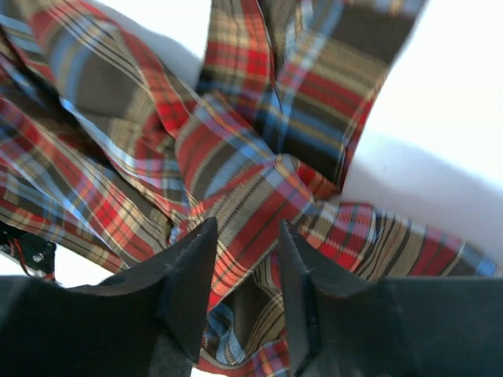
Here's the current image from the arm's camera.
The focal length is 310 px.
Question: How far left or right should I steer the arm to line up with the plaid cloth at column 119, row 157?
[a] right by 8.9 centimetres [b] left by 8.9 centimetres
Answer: b

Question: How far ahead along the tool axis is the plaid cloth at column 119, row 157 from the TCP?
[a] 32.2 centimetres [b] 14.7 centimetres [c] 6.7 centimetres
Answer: c

